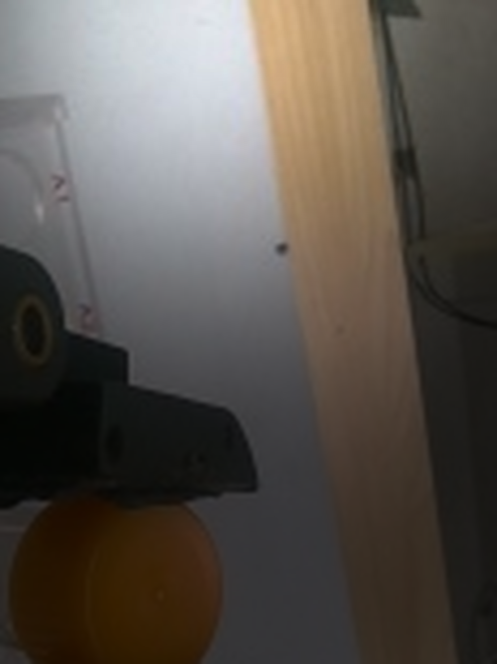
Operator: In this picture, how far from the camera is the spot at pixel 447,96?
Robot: Along the camera's viewing axis, the spot at pixel 447,96 is 1.782 m out.
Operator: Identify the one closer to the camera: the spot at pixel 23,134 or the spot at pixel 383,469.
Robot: Comparing how far the spot at pixel 23,134 and the spot at pixel 383,469 are from the camera, the nearer is the spot at pixel 23,134.
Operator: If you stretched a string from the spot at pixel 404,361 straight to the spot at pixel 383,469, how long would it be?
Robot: distance from the spot at pixel 404,361 to the spot at pixel 383,469 is roughly 0.049 m
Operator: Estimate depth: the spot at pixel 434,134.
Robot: In this image, the depth of the spot at pixel 434,134 is roughly 1.746 m.
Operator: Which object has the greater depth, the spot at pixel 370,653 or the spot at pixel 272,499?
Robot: From the camera's viewpoint, the farther of the spot at pixel 370,653 and the spot at pixel 272,499 is the spot at pixel 370,653.
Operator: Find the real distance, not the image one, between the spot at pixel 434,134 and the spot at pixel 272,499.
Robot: The Euclidean distance from the spot at pixel 434,134 to the spot at pixel 272,499 measures 1.509 m.
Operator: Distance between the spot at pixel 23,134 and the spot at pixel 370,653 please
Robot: A string stretched from the spot at pixel 23,134 to the spot at pixel 370,653 would measure 0.270 m.
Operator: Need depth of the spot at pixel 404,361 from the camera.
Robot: The spot at pixel 404,361 has a depth from the camera of 0.426 m.
